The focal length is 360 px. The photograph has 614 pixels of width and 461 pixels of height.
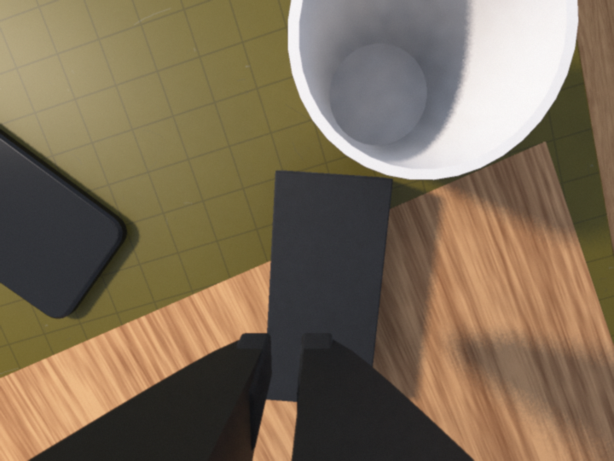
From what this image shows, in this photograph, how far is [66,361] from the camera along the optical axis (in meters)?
0.219

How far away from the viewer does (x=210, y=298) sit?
0.210m

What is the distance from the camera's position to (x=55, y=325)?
21.5 cm

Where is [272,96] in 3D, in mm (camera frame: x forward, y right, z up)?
(191, -18, 70)

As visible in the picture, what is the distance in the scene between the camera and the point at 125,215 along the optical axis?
203 mm

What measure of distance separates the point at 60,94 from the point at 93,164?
0.039 meters

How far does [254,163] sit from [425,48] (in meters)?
0.100

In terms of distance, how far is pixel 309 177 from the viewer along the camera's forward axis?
0.167 metres

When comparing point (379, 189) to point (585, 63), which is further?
point (585, 63)

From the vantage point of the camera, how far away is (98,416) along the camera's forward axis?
8.84 inches

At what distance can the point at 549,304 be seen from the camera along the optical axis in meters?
0.206

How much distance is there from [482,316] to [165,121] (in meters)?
0.206

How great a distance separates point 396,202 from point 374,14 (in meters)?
0.090

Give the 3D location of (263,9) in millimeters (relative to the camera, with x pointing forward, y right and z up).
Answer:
(184, -22, 111)

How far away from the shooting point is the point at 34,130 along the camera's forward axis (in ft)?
0.644

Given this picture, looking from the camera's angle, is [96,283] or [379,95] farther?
[96,283]

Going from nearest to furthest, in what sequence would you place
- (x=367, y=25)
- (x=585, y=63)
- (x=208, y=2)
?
(x=367, y=25) < (x=208, y=2) < (x=585, y=63)
